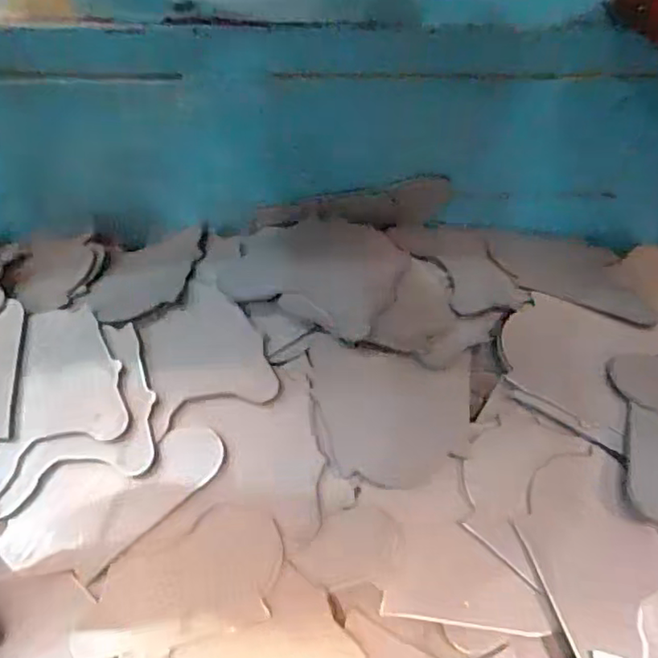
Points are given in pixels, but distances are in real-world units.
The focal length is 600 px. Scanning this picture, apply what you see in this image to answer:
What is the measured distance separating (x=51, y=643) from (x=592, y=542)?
14.02 inches

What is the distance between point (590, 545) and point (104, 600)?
32.0cm

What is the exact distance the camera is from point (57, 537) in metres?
0.398

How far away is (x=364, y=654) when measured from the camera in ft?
1.187

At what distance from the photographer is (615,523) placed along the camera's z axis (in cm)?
39.5

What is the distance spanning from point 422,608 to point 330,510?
0.288 ft

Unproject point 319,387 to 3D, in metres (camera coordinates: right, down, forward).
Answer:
(-0.006, 0.045, 0.451)

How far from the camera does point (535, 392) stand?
1.495 ft

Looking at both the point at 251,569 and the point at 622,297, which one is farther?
the point at 622,297

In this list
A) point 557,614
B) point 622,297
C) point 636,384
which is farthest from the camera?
point 622,297

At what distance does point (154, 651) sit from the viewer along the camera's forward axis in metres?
0.361

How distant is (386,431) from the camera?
0.426 m

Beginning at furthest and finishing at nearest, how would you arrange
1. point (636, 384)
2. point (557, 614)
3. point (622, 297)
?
point (622, 297)
point (636, 384)
point (557, 614)

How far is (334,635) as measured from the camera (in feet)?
1.204

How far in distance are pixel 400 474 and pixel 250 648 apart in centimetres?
14.8

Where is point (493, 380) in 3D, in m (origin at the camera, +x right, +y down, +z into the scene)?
(0.129, 0.041, 0.465)

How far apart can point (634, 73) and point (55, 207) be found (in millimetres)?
477

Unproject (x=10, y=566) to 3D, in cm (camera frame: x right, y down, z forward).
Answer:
(-20.8, 15.6, 39.2)

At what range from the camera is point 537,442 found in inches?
17.06

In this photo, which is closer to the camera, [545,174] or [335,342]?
[335,342]

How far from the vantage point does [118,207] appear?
1.899 feet

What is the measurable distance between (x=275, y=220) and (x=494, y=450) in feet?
0.945

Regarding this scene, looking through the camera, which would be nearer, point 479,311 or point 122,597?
point 122,597
